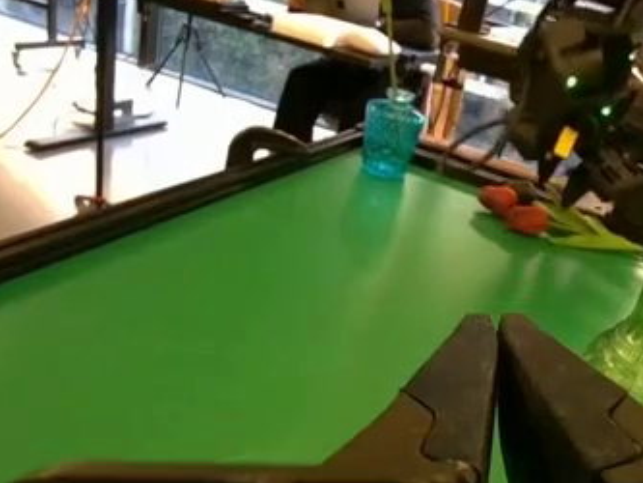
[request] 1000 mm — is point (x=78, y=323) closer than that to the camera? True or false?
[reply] true
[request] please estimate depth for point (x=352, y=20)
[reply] approximately 2570 mm
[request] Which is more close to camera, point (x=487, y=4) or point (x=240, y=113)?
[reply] point (x=487, y=4)
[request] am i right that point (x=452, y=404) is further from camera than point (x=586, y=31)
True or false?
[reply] false
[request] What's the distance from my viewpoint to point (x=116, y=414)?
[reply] approximately 354 mm
